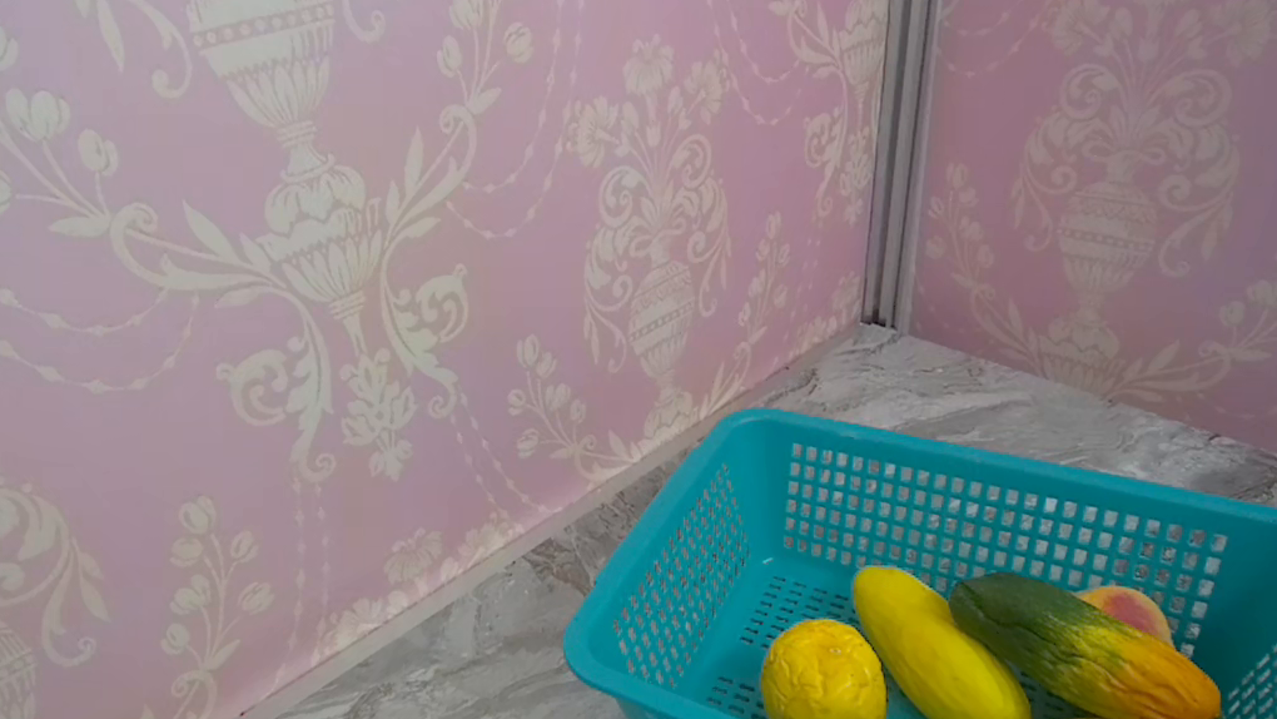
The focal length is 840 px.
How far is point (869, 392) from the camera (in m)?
0.84
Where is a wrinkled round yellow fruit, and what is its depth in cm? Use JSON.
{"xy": [821, 679], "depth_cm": 48.8}
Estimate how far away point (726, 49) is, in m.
0.71
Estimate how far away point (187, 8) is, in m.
0.45
